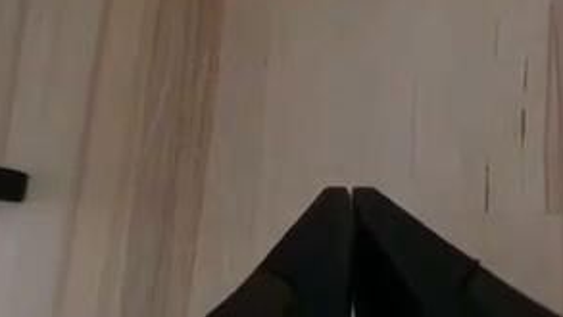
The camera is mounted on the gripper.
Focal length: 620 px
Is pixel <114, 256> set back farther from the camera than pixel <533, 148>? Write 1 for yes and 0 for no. 1
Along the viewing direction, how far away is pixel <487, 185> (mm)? 183
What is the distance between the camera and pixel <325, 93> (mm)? 204
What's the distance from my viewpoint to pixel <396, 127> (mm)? 195
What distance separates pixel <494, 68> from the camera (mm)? 188
